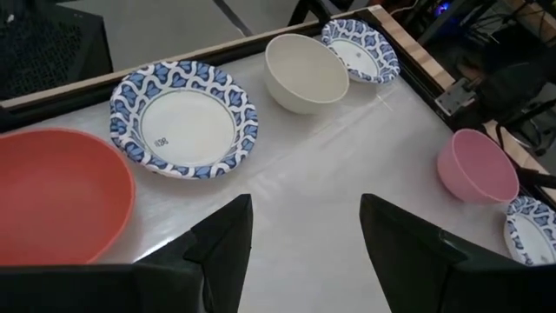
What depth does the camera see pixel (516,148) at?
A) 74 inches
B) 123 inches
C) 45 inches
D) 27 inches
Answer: D
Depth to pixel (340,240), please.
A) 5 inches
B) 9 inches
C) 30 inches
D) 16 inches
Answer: D
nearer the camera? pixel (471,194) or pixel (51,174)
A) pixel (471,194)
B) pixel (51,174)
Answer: B
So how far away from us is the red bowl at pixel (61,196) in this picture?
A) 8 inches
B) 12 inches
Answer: B
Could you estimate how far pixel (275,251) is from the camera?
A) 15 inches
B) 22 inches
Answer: A
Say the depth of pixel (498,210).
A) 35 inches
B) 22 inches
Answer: B
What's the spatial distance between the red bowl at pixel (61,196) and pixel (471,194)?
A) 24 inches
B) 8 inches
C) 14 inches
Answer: A
